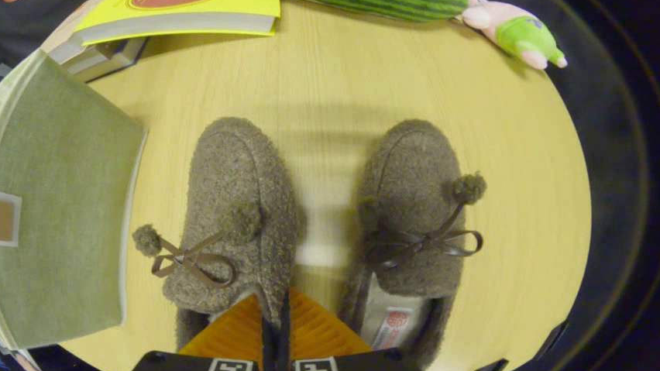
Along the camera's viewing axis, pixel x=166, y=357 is 5.2 cm out.
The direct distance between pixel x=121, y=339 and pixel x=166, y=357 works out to 28.0 cm.
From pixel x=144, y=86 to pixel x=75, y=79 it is 15.6 cm.
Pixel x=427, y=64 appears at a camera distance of 26.3 cm.
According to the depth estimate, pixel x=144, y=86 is 24.3 cm from the camera.
